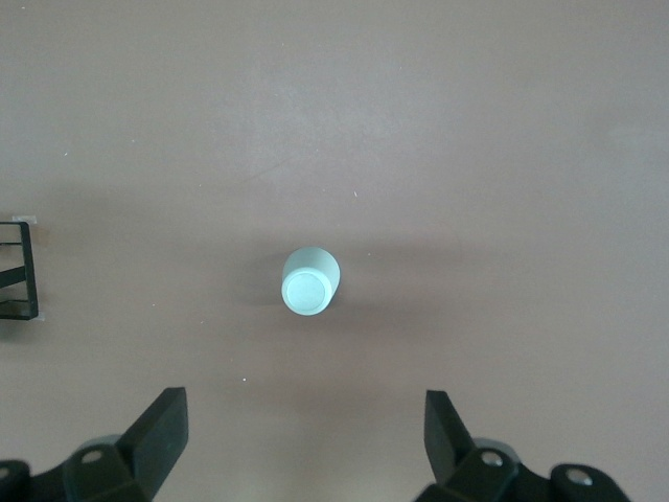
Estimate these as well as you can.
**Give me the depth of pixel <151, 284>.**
The camera is 54.0 centimeters from pixel <151, 284>.

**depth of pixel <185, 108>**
49.8 centimeters from the camera.

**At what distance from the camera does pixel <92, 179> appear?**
It's 51.4 centimeters away.

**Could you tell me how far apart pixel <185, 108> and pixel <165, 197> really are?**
roughly 11.4 centimeters

